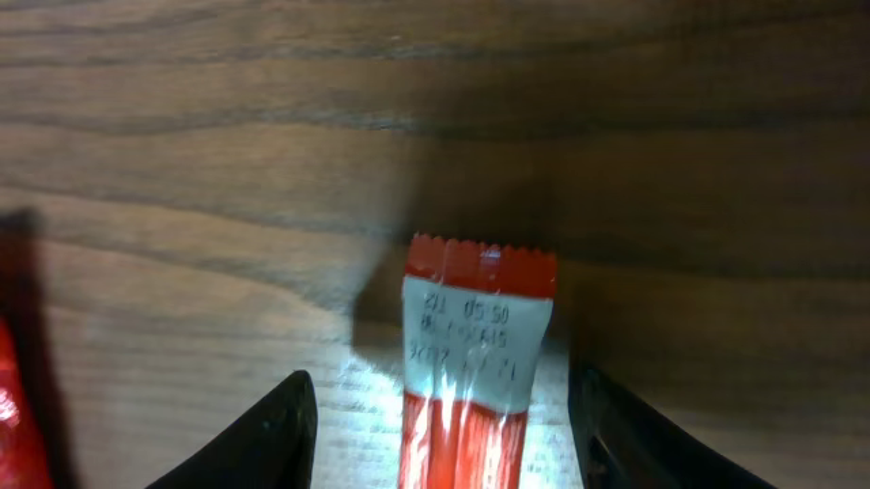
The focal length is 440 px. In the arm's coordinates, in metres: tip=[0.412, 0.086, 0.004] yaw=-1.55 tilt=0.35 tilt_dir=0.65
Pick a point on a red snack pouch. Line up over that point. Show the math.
Red snack pouch: pixel (479, 291)
Spot straight below the gripper: (430, 404)
Error right in the image ≈ 0.011 m
Error up in the image ≈ 0.026 m
Image right, in the arm's axes = (cos(yaw), sin(yaw)) = (cos(-1.55), sin(-1.55)) = (0.021, -1.000)
Image up, in the arm's axes = (-sin(yaw), cos(yaw)) = (1.000, 0.021)
Move = error right × image right + error up × image up = 0.011 × (0.021, -1.000) + 0.026 × (1.000, 0.021) = (0.026, -0.010) m
New position = tip + move = (0.412, 0.086) + (0.026, -0.010) = (0.438, 0.076) m
Distance to move = √(0.026² + (-0.010)²) = 0.028 m
Lined up before the move (within 0.02 m)? 0.028 ≥ 0.02, so no
